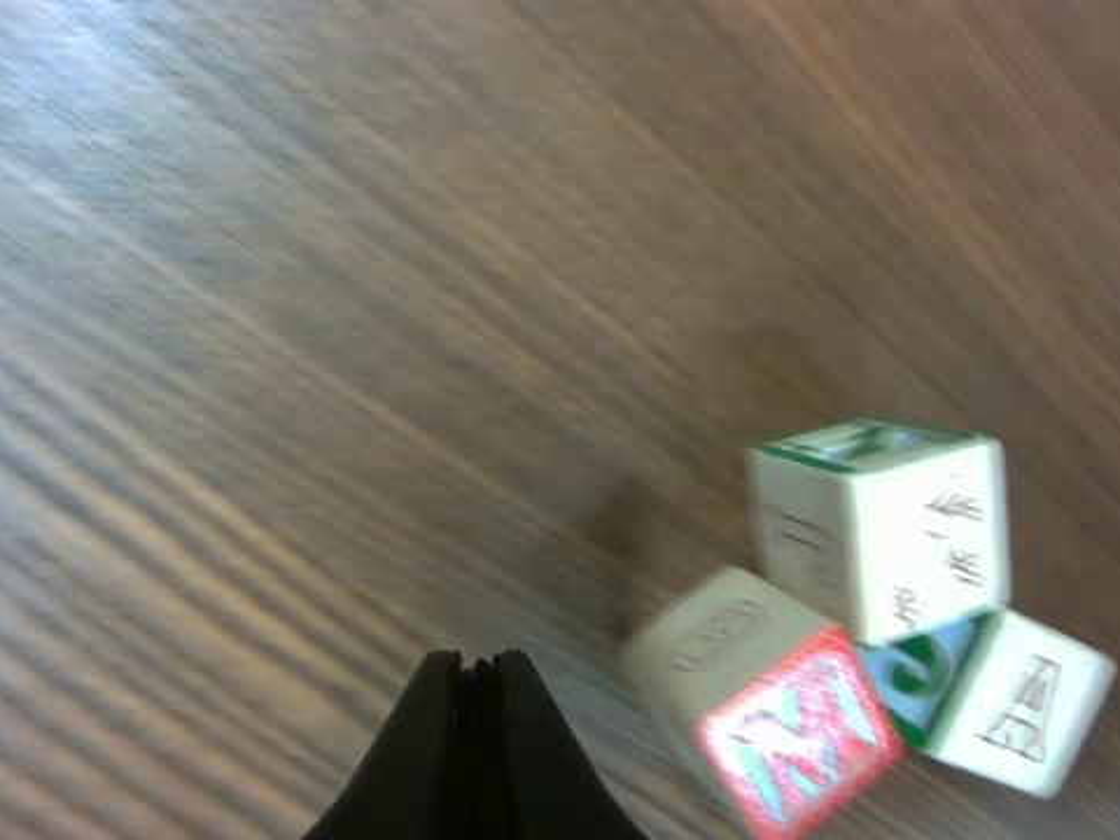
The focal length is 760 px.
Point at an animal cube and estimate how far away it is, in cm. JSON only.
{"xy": [880, 500], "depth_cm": 12.0}
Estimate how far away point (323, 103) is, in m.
0.121
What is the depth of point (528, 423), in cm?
13.6
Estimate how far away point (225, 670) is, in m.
0.129
